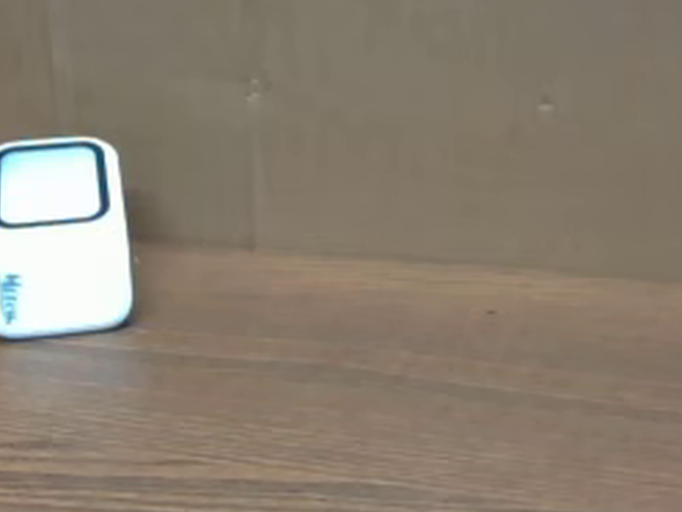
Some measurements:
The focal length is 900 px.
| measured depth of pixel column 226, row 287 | 59.4 cm |
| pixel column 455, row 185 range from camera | 61.4 cm |
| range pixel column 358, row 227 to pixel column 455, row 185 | 7.3 cm |
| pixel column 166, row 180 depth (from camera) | 64.9 cm |
